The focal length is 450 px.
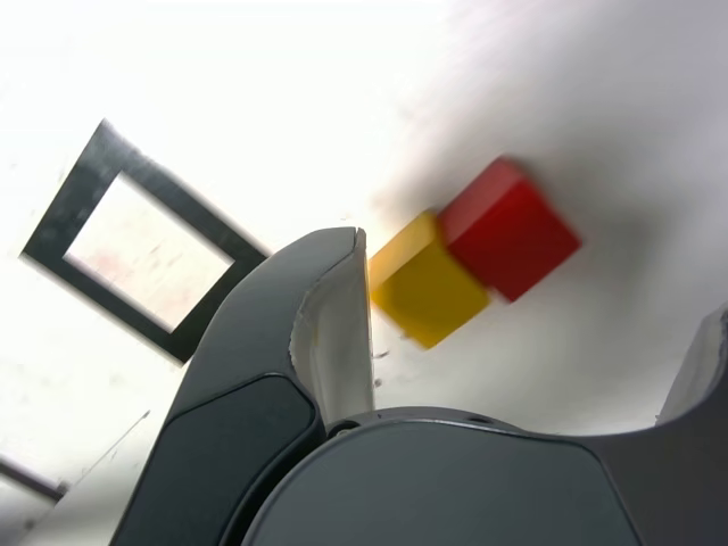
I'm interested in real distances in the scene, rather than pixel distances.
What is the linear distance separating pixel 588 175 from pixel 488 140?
0.166 ft

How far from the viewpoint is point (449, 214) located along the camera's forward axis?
204 mm

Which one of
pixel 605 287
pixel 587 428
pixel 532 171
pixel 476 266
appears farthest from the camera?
pixel 587 428

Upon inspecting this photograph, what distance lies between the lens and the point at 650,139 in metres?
0.196

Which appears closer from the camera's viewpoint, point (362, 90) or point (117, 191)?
point (362, 90)

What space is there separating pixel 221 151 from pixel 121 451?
0.231 m

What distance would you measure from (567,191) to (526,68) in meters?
0.060

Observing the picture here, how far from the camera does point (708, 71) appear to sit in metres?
0.183

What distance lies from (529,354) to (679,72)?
0.498 ft

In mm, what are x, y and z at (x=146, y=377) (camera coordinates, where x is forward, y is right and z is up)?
(276, -134, -65)

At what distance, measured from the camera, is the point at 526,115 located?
0.195 metres

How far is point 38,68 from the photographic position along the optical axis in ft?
0.649

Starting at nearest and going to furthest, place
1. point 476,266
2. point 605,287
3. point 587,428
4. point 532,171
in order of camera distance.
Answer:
point 476,266 < point 532,171 < point 605,287 < point 587,428

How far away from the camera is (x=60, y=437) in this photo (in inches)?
12.03

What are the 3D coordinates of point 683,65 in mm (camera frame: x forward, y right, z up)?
(183, 134, 87)

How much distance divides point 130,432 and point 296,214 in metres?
0.202

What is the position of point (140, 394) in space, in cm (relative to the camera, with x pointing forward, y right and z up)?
(28.3, -14.1, -7.7)

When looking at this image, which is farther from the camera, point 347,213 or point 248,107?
point 347,213

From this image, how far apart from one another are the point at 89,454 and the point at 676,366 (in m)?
0.385

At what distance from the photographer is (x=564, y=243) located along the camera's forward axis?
0.178 metres

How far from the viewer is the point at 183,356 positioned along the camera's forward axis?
26.7cm

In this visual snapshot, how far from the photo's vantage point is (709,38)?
7.00 inches

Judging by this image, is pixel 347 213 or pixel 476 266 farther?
pixel 347 213
